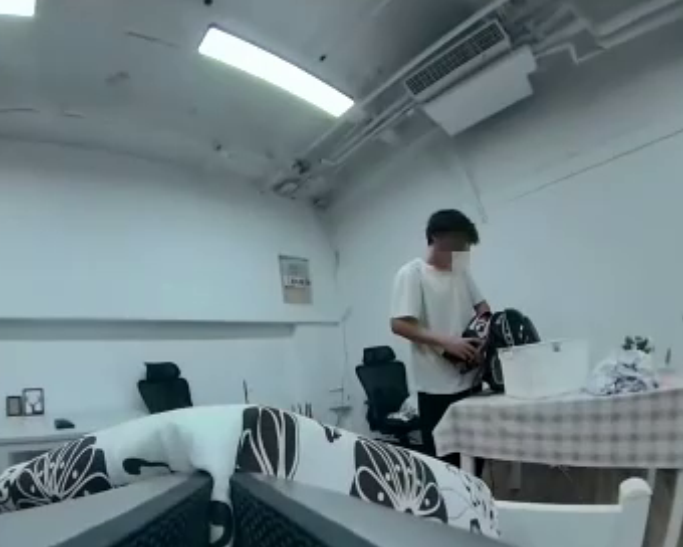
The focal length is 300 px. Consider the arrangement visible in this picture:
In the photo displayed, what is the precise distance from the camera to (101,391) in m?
1.642

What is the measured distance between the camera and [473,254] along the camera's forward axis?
2.932m

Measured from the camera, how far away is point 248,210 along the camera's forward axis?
3.164m

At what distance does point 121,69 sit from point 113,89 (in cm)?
20.5

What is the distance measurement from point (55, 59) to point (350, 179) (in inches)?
128.87

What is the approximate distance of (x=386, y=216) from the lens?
11.653 feet

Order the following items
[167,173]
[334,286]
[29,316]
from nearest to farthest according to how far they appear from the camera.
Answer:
1. [29,316]
2. [167,173]
3. [334,286]

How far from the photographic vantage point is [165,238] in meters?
2.340

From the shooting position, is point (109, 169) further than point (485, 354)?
Yes

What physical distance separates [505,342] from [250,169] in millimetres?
2817

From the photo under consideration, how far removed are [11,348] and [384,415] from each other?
10.542 feet

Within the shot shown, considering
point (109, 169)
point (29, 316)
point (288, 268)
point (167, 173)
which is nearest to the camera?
point (29, 316)

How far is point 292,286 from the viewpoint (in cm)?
332.7

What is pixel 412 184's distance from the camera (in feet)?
11.029

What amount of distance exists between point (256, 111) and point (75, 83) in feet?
5.255

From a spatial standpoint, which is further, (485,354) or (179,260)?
(179,260)

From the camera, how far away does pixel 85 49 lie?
1.438m

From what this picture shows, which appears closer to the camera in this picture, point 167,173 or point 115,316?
point 115,316

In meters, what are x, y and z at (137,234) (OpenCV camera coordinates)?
(-1.666, -0.387, 2.148)

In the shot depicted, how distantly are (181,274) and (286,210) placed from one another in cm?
162.6

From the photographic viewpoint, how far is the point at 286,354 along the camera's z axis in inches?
122.32

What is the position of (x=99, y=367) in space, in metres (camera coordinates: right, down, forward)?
(-1.772, 0.686, 1.685)

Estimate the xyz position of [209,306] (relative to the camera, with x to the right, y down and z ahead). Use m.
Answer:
(-1.151, 0.284, 2.498)
